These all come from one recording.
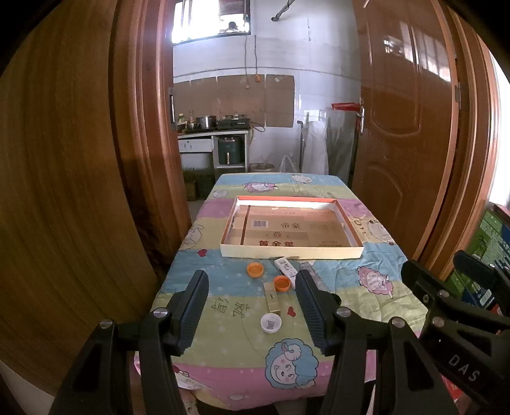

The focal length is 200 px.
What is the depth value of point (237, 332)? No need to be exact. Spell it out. Twenty-six centimetres.
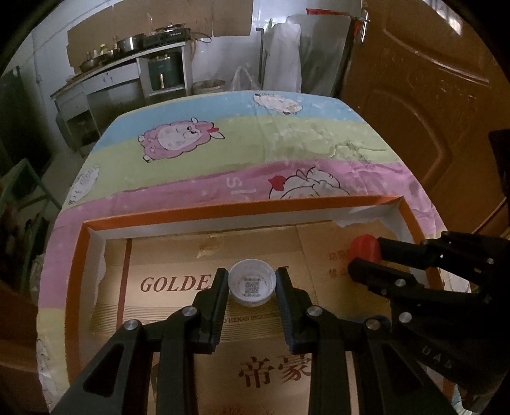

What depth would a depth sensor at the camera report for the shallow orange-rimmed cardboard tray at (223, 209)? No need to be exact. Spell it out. Fourteen centimetres.
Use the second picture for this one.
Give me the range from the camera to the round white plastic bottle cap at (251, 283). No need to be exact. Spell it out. Twelve centimetres.
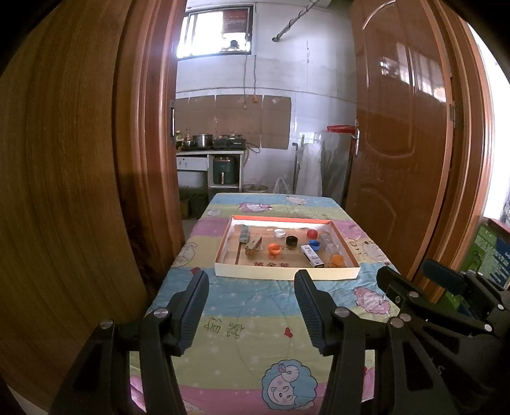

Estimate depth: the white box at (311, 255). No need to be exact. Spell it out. Forty-three centimetres.
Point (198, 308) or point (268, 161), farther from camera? Point (268, 161).
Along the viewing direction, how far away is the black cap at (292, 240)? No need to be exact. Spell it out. Forty-eight centimetres.
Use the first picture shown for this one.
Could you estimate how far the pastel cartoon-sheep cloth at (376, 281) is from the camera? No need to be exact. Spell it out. Thirty-two centimetres.
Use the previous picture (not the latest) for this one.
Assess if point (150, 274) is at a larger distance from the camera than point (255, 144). No.
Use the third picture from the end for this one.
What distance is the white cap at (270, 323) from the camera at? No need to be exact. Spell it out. Twenty-six centimetres.
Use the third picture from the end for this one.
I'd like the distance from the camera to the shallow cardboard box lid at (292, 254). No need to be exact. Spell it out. Thirty-eight centimetres.
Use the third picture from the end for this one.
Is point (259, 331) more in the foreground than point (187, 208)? Yes.
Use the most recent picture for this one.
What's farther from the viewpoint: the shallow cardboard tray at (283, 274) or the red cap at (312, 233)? The red cap.
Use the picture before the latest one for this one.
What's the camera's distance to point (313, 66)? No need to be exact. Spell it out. One hundred one centimetres.
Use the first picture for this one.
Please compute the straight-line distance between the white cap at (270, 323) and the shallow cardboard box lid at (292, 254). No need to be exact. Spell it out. Fifteen centimetres.
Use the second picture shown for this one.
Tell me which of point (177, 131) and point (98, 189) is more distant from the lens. Point (177, 131).
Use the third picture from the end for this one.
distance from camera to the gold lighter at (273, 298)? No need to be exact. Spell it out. Thirty-one centimetres.
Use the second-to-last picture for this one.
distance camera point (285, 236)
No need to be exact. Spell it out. Sixteen centimetres.
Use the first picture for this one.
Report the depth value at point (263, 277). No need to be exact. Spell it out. Thirty-five centimetres.
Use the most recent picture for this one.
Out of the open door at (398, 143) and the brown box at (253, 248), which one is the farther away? The open door.
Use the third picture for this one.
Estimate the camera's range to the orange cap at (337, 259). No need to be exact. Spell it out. Forty-two centimetres.
